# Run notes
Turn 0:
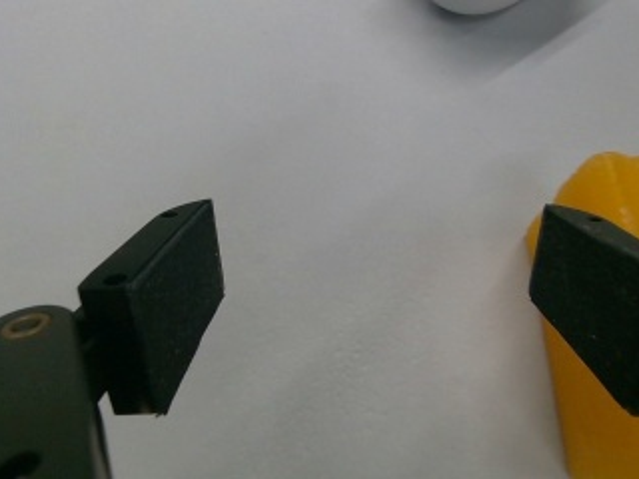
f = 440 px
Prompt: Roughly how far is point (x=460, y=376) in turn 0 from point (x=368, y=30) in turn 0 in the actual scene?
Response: 0.204 m

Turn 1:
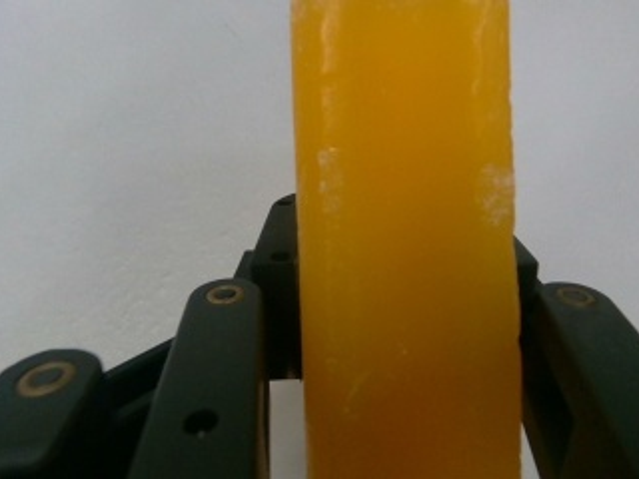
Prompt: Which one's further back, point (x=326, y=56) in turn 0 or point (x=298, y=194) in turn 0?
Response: That's point (x=326, y=56) in turn 0.

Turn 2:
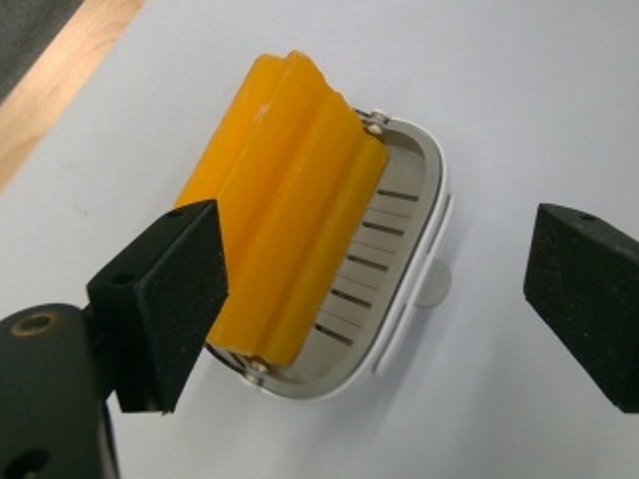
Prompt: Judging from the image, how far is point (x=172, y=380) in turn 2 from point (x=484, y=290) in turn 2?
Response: Just about 0.176 m.

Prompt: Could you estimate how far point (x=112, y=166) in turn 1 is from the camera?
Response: Its depth is about 0.157 m.

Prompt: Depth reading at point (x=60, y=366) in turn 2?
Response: Around 0.063 m.

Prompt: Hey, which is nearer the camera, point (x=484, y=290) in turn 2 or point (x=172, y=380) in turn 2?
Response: Should be point (x=172, y=380) in turn 2.

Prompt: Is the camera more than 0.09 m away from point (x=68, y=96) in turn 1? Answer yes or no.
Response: Yes

